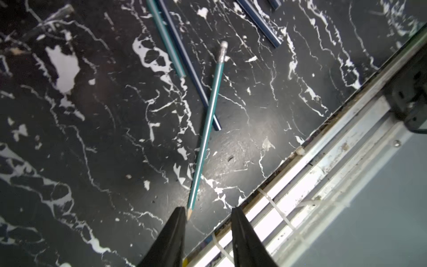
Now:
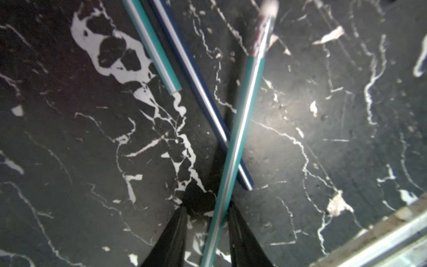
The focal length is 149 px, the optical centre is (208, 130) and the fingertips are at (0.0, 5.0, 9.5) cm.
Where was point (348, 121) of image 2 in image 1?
[265, 97]
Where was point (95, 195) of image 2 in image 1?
[129, 136]
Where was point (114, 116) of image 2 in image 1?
[148, 88]
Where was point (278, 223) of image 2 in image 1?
[237, 156]
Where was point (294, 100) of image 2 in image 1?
[239, 86]
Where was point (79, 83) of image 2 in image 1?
[131, 69]
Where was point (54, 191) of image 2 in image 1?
[102, 133]
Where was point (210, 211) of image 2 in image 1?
[198, 148]
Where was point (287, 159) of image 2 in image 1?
[238, 116]
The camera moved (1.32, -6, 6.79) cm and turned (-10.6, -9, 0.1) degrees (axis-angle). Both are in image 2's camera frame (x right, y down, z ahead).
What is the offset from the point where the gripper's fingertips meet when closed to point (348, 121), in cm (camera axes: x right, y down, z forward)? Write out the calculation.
Match in image 1: (265, 97)
Lens distortion: small, but non-square pixels can throw off triangulation
Depth by eye ≈ 8.1 cm
Right of the camera = (x - centre x) · depth / focal length = (348 - 208) · 8.1 / 149 = 7.6 cm
Down from the camera = (y - centre y) · depth / focal length = (121 - 130) · 8.1 / 149 = -0.5 cm
From the fingertips = (right, down, depth) - fingertips = (7.6, -0.5, 8.1) - (0.0, 5.0, 9.5) = (7.6, -5.5, -1.4) cm
Would the fingertips close on that exact spot? no
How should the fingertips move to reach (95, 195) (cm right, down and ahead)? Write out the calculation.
Match in image 1: (129, 136)
Lens distortion: small
Corrected for the turn = (129, 136) rotated by (10.6, 9, -0.1) degrees = (156, 109)
Disparity in y = 109 - 195 = -86 px
Pixels from centre = 109 - 130 = -21 px
Depth = (focal length · move down - pixels from centre · move ahead) / disparity = (149 · (-6) - (-21) · 6.79) / (-86) = (-894 - (-142.59)) / (-86) = -751.41 / (-86) = 8.7 cm
Right of the camera ≈ -6.6 cm
Down from the camera ≈ 3.5 cm
From the fingertips = (right, down, depth) - fingertips = (-6.6, 3.5, 8.7) - (0.0, 5.0, 9.5) = (-6.6, -1.5, -0.8) cm
Would the fingertips close on that exact spot? no
